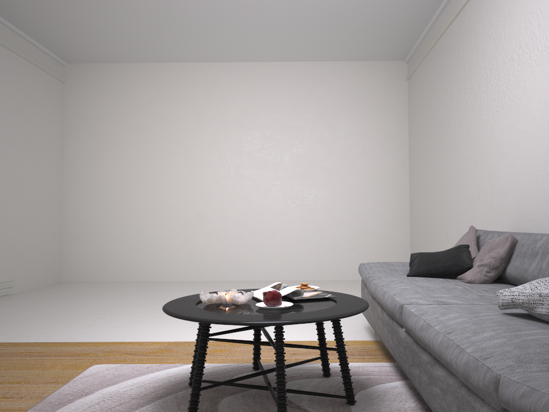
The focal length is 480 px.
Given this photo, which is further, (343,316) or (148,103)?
(148,103)

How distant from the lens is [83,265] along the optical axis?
282 inches

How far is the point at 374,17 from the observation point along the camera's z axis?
558cm

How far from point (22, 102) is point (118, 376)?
481 cm

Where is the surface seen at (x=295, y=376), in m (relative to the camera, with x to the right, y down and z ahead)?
(0.11, 0.89, 2.51)

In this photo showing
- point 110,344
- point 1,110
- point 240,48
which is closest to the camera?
point 110,344

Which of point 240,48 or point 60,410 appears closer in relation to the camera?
point 60,410

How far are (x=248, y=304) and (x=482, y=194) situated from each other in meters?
2.83

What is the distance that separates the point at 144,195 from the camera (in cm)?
715

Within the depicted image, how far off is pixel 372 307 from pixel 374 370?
0.58m

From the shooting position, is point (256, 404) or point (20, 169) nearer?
point (256, 404)

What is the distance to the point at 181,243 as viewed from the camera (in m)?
7.10

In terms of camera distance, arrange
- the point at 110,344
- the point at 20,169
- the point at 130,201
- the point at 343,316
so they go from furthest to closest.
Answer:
the point at 130,201 → the point at 20,169 → the point at 110,344 → the point at 343,316

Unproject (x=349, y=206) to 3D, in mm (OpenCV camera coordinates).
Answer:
(1098, 4, 7004)

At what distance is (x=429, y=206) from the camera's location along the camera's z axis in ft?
19.4

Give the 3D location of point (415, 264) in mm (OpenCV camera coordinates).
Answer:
(926, 384, 3132)

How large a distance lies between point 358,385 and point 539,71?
2.40 m

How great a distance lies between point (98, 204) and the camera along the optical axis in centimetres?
718

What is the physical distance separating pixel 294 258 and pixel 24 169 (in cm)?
374

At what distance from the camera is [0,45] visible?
5.73 m

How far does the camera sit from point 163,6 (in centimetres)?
536

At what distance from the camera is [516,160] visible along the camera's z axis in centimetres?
354

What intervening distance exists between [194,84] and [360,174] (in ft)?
9.10
